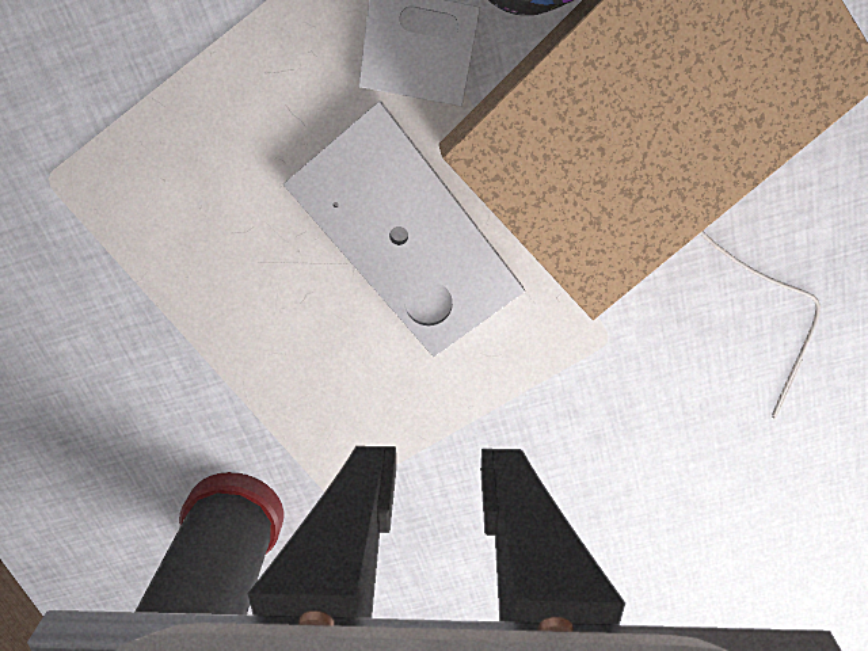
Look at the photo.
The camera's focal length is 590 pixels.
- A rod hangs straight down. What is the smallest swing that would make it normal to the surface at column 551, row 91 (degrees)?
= 0
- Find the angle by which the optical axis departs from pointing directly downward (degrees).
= 22
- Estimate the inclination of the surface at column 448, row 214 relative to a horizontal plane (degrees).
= 0
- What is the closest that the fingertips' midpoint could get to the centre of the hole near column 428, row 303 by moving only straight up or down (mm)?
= 80
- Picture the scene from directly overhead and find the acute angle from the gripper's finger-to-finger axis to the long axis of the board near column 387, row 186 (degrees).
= 51
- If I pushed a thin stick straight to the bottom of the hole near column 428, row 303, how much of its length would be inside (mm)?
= 6
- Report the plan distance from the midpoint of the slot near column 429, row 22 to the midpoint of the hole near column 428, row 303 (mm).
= 195
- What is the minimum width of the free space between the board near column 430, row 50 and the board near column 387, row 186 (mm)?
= 6
